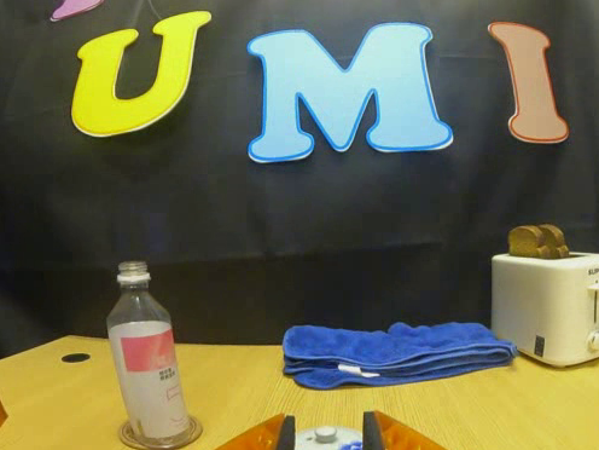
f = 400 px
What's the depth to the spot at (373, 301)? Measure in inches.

About 26.8 inches

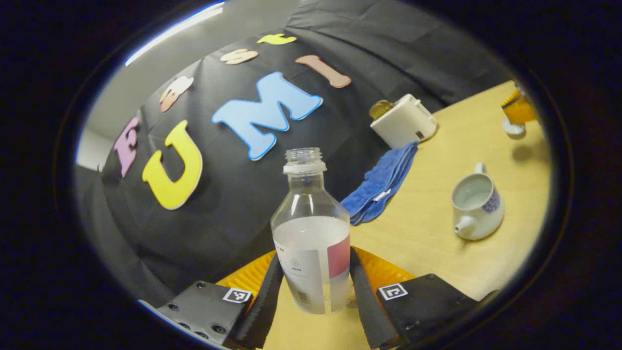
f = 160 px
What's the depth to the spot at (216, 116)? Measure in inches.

About 21.5 inches

